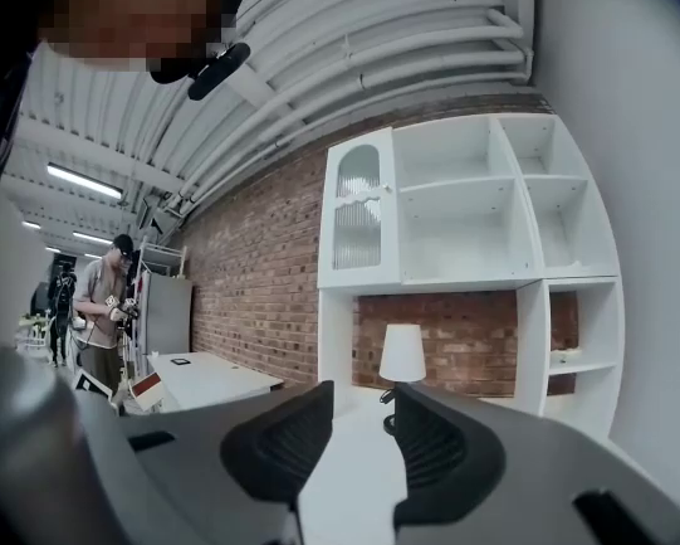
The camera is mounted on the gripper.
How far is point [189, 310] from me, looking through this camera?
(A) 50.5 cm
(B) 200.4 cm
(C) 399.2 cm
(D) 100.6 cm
B
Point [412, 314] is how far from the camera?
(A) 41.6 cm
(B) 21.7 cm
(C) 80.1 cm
C
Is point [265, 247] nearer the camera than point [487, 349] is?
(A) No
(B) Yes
A
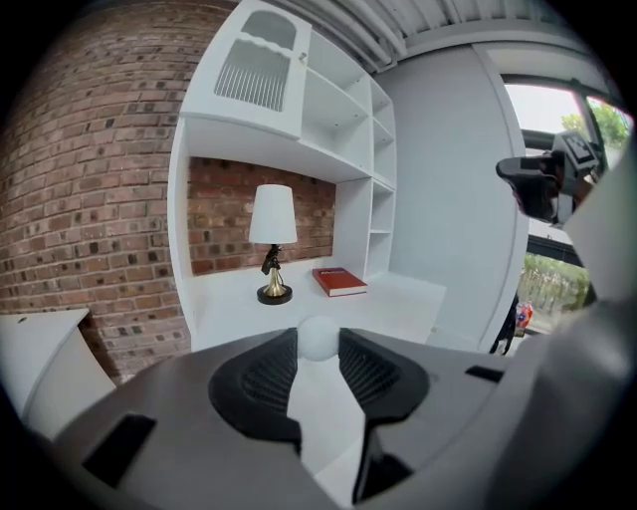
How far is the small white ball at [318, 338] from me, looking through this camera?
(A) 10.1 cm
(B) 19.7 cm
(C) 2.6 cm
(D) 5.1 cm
A
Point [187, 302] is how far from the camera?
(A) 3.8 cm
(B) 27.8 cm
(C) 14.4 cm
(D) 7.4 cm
B
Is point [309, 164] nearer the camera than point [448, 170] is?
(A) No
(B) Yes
B
